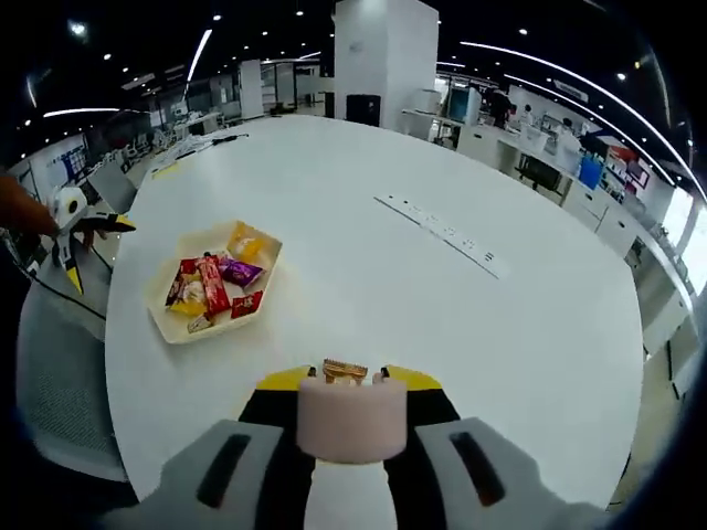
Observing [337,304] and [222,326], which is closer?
[222,326]

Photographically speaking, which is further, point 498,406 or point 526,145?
point 526,145

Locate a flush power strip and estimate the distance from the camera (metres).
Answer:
[442,234], 0.385 metres

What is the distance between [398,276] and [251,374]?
0.220 metres

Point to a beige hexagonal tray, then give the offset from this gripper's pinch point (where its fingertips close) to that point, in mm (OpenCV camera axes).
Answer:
[162, 324], offset (-249, 16, 91)

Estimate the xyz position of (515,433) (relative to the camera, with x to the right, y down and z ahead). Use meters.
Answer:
(0.172, 0.172, 0.149)

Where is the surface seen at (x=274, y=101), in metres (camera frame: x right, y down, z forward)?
(-2.030, -4.470, 4.818)

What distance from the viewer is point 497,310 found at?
268 millimetres

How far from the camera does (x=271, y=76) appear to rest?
4.348 meters

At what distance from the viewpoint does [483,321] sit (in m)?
0.257

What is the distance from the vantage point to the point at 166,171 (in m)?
0.733

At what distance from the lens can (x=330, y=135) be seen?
91.7 cm

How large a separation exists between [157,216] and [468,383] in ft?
2.343

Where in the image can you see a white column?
(376, 66)

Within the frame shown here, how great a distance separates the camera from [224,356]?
8.58 inches

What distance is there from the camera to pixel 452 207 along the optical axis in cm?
46.2

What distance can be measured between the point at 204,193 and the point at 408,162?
1.971 ft

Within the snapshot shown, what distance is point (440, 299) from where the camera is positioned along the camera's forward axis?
0.284 metres

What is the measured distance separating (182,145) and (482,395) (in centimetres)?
157.1
